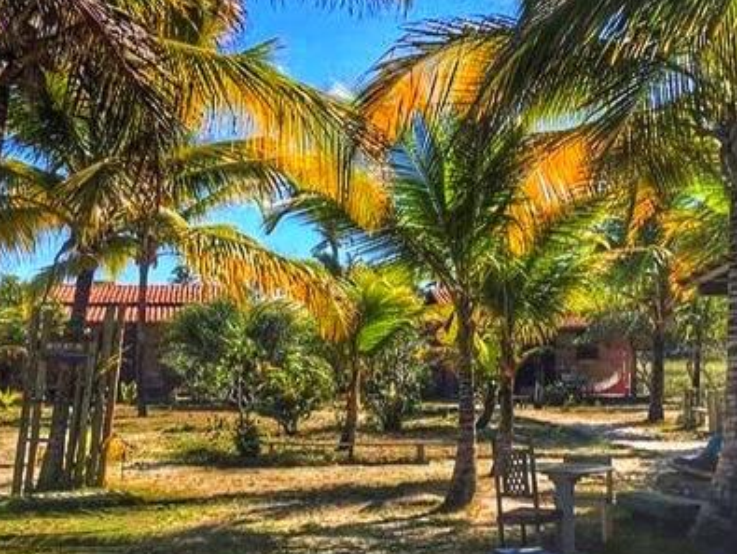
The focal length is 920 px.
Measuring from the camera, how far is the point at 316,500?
12.3m

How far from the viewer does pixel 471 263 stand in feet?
38.4

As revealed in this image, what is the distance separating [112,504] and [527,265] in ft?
21.2

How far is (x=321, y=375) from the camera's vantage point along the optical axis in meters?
19.9

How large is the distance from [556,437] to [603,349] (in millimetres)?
16576

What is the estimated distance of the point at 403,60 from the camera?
9.65 m

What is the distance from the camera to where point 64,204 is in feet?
35.8

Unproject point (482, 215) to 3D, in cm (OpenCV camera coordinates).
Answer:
(141, -76, 1138)

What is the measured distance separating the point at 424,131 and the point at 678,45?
15.3 ft

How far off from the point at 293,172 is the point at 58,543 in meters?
4.80

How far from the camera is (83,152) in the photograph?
11686 millimetres

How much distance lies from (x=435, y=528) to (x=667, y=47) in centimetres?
597

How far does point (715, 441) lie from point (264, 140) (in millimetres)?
6506

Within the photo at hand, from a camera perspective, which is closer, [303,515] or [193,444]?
[303,515]

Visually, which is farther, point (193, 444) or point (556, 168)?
point (193, 444)

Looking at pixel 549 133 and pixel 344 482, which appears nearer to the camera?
pixel 549 133

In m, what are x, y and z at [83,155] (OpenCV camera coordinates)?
(-3.56, -1.51, 11.79)

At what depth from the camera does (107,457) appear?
13790mm

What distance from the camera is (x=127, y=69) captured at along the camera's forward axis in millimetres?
5736

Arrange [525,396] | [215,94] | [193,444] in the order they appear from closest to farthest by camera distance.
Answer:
[215,94] → [193,444] → [525,396]

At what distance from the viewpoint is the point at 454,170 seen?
11314 mm

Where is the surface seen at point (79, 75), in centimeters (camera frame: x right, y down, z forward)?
(-183, -127, 598)

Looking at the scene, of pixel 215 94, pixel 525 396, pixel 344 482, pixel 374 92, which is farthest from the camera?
pixel 525 396
